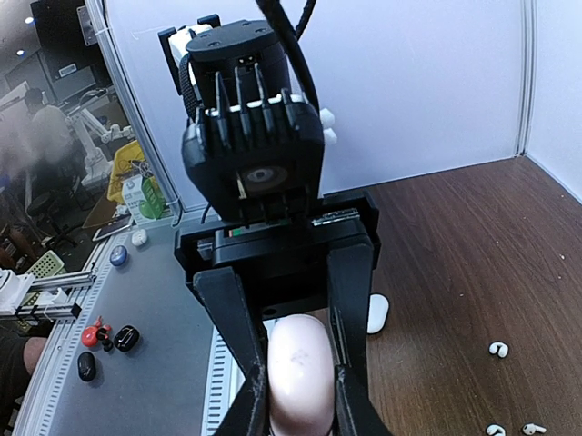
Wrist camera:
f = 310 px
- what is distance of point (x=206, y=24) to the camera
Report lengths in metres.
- around 0.356 m
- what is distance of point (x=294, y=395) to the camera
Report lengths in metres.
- around 0.074 m
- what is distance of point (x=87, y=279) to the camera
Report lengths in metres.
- around 0.653 m
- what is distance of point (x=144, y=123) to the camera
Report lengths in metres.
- around 0.661 m
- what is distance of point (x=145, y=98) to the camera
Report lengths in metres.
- around 0.627 m
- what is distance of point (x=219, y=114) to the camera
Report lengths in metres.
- around 0.065 m
